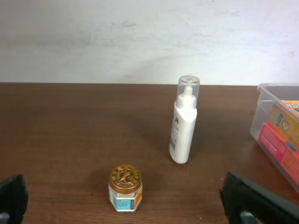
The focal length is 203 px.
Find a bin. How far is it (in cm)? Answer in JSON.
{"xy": [268, 102], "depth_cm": 35.6}
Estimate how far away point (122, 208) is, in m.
0.260
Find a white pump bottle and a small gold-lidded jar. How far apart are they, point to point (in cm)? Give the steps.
White pump bottle: at (183, 121), depth ≈ 29.7 cm
Small gold-lidded jar: at (124, 187), depth ≈ 24.6 cm
Gap across the image ≈ 11.6 cm
Depth gap = 29.7 − 24.6 = 5.1 cm
Distance = √(gap across the image² + depth gap²) = √(11.6² + 5.1²) = 12.7 cm
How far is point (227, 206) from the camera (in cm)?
9.0
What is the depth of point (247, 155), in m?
0.357
